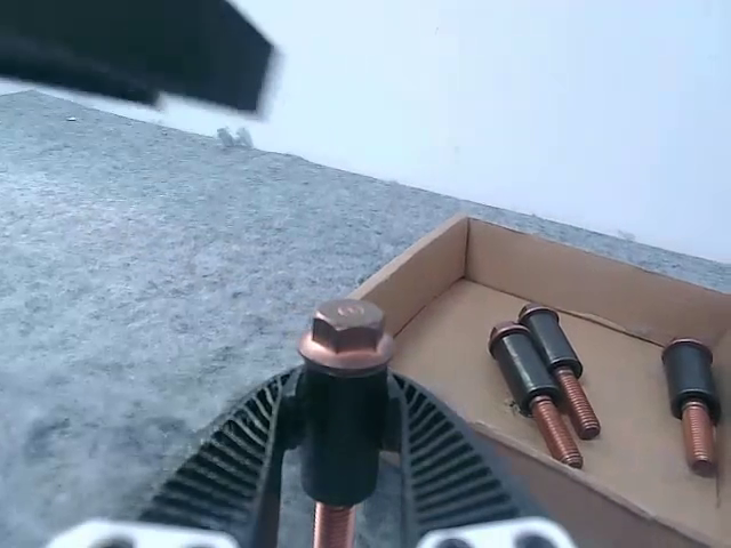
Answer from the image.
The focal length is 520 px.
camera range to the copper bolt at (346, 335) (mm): 109
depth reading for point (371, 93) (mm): 502
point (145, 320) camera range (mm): 305
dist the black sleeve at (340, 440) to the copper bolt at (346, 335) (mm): 24
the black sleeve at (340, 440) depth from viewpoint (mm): 113
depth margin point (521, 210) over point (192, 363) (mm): 212
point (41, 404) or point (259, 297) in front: point (41, 404)
